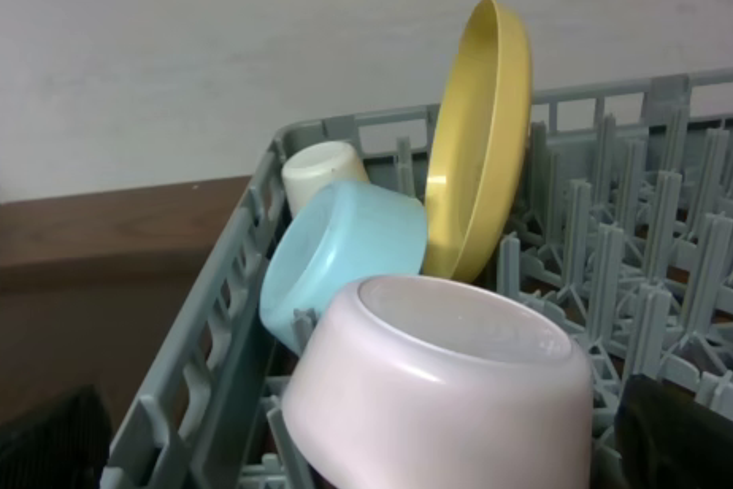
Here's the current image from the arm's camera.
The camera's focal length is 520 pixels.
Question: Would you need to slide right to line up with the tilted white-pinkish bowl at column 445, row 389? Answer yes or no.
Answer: Yes

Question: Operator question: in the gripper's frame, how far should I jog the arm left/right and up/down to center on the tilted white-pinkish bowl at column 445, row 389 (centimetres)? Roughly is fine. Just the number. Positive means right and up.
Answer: (3, -3)

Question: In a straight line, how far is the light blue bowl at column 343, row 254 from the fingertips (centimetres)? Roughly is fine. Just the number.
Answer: 16

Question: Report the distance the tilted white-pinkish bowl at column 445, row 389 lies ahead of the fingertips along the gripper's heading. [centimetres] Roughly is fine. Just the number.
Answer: 5

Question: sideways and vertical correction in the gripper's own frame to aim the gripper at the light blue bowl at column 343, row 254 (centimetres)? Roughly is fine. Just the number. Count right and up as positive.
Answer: (-1, -4)

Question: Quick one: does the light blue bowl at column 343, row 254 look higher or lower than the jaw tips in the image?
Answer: Higher

